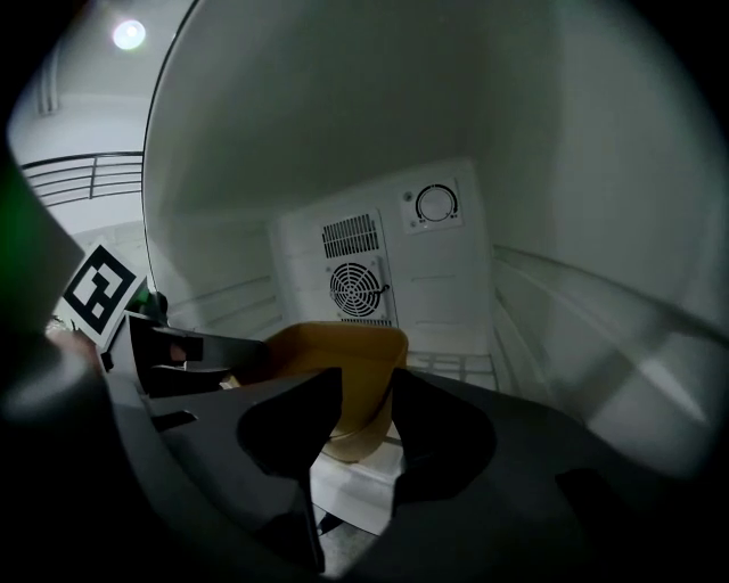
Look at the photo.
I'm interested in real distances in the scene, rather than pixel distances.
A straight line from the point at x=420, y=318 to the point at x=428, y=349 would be 4.9 cm long.
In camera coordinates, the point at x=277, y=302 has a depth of 31.4 cm.
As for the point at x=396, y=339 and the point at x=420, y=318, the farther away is the point at x=420, y=318.
